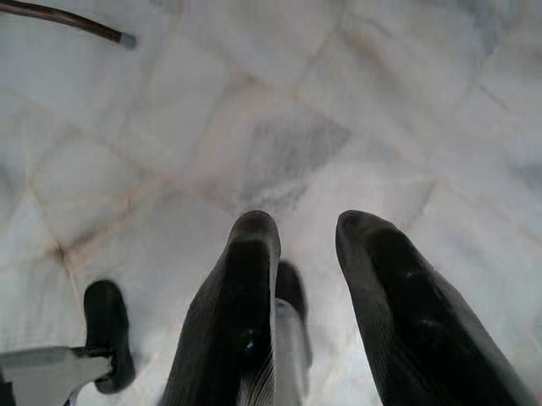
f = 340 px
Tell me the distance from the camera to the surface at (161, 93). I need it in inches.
Approximately 26.6in

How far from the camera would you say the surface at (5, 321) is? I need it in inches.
Approximately 25.3in

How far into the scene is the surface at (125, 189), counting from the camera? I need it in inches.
Approximately 25.9in

